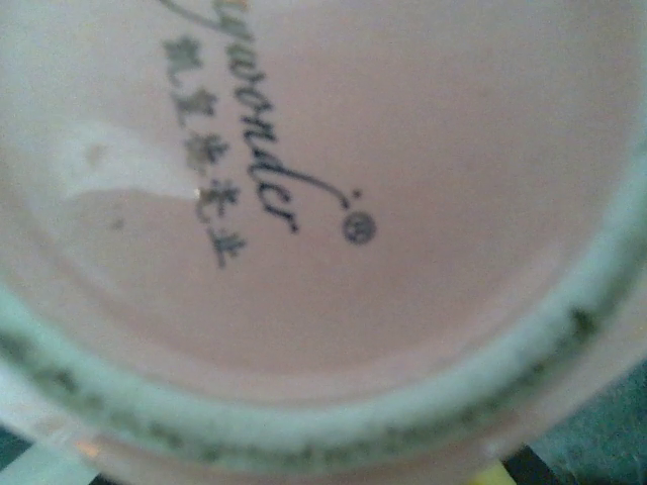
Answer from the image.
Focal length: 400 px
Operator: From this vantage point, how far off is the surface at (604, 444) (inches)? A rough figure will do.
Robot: 6in.
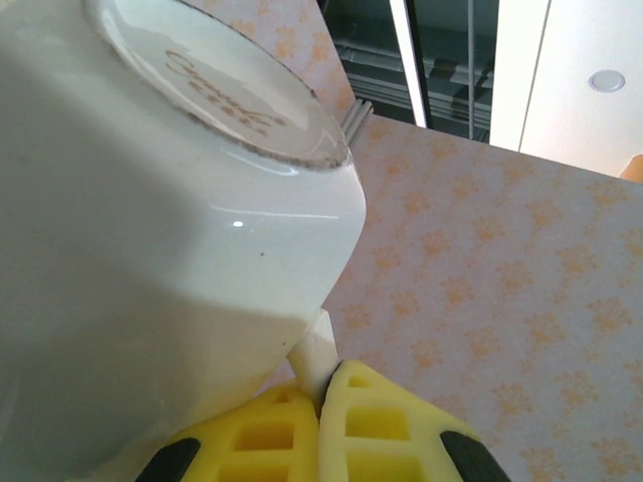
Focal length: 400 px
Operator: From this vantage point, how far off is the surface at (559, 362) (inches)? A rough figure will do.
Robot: 24in.
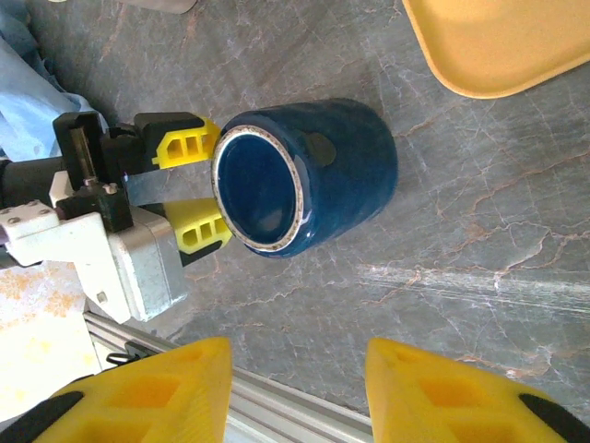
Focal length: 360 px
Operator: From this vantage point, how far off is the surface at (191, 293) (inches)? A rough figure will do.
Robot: 18in.
